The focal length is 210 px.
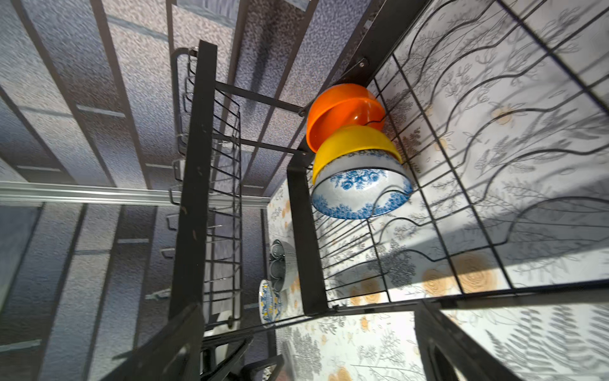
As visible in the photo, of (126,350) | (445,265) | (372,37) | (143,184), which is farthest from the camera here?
(143,184)

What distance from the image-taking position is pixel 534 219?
0.562 feet

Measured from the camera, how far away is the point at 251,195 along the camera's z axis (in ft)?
2.724

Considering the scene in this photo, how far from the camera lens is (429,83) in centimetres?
25.5

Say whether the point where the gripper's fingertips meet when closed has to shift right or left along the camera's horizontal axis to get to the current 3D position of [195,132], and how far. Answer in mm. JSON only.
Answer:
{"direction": "left", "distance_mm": 91}

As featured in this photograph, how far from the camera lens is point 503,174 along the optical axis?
0.624 ft

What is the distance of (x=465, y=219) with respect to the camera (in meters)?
0.215

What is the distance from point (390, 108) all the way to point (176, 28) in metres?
0.340

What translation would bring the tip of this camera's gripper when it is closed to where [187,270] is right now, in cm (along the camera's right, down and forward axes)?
(-7.4, -0.6, 3.5)

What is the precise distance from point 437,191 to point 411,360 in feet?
0.639

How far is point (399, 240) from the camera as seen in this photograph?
28.4 centimetres

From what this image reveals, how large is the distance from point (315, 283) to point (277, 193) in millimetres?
384

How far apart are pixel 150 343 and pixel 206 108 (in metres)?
0.167

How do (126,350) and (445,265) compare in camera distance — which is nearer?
(445,265)

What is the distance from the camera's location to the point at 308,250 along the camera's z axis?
1.341ft

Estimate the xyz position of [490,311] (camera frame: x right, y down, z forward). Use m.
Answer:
(0.168, 0.102, 0.195)

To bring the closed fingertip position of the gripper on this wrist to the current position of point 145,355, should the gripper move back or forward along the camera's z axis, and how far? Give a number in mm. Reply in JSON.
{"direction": "back", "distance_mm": 29}

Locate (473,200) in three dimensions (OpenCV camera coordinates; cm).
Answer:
(16.3, 0.8, 21.0)

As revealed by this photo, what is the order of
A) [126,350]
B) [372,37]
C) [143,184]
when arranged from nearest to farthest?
[372,37] < [126,350] < [143,184]

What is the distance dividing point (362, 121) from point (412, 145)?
82 millimetres

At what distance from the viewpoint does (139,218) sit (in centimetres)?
67.0

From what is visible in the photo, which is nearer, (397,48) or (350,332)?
(397,48)

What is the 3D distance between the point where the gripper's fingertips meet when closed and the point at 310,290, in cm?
30.2

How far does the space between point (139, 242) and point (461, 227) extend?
79.8 centimetres

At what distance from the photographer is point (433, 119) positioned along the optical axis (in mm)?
250

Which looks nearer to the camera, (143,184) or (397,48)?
(397,48)

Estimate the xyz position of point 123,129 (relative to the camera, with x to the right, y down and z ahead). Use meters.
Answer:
(-0.406, -0.130, 0.470)
